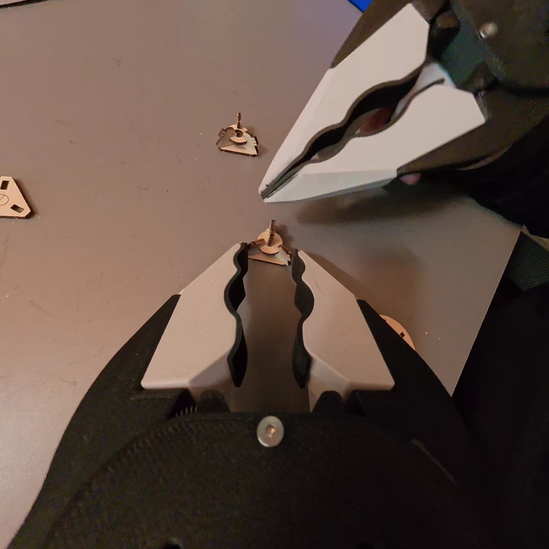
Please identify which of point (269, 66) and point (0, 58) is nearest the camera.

point (0, 58)

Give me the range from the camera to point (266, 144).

19.5 centimetres

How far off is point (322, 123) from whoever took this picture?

10.8 centimetres

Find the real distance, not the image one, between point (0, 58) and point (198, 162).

14.9 centimetres

